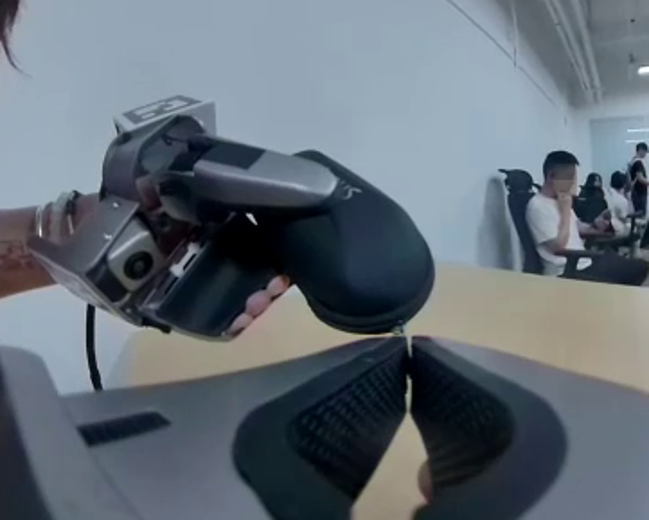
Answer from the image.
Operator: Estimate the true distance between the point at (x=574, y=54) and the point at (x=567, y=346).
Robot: ~356.4 centimeters
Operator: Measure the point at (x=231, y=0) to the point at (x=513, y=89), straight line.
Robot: ~199.1 centimeters
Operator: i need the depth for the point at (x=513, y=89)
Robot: ~143.1 centimeters
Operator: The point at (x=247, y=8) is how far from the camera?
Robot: ~59.7 centimeters
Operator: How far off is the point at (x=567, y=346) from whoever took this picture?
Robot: ~35.3 centimeters
